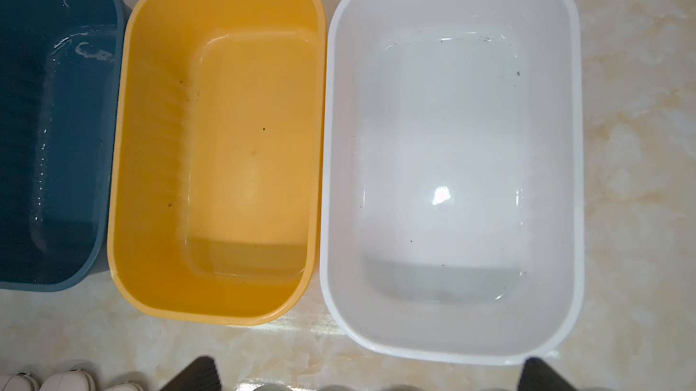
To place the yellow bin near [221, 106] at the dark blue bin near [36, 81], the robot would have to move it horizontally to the left in the image.
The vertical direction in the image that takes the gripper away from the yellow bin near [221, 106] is down.
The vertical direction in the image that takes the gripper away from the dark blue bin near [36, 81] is down.
